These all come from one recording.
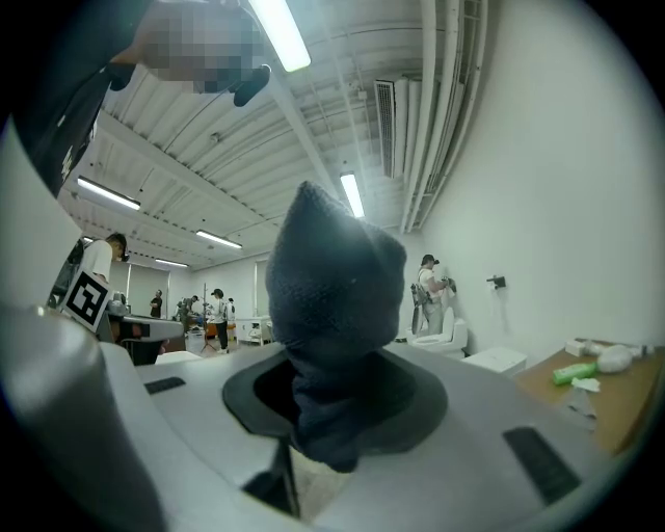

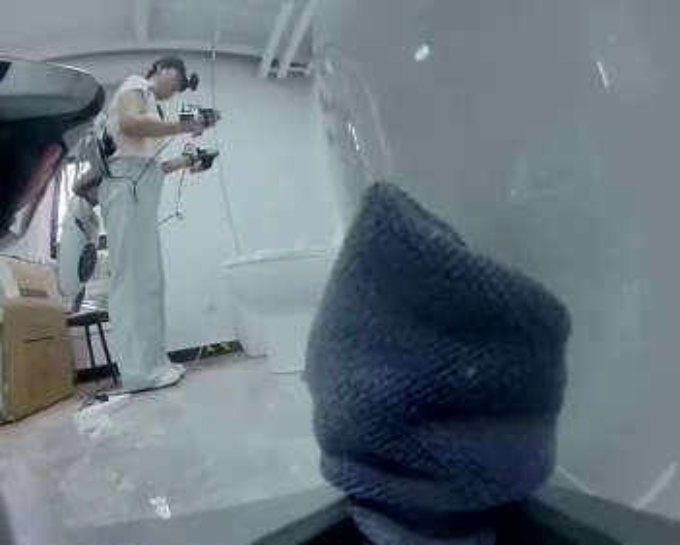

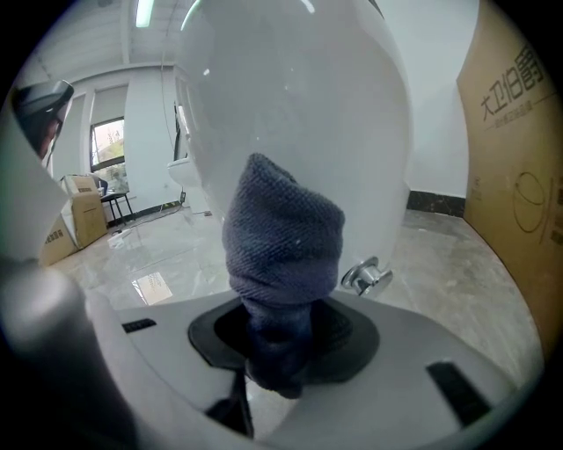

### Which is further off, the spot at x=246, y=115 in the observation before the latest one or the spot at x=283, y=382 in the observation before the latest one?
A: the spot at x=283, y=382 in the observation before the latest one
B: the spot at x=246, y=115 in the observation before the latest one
B

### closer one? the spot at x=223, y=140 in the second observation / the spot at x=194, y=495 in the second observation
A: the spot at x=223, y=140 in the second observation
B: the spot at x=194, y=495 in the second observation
B

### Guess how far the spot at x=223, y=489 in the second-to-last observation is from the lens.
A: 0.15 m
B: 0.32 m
B

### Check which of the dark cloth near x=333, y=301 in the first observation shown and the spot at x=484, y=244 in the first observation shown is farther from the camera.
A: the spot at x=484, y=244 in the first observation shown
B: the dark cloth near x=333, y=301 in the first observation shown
A

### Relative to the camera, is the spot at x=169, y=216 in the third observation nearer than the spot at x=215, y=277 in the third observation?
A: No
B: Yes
A

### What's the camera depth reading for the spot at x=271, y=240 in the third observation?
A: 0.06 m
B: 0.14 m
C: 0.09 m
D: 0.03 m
A

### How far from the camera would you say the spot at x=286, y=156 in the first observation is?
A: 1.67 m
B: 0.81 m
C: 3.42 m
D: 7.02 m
A

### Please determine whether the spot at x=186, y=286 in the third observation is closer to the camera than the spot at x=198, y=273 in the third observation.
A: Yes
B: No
A

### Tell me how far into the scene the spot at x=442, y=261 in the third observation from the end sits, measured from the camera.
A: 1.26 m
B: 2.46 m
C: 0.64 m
B

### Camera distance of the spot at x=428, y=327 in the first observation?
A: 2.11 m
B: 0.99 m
A

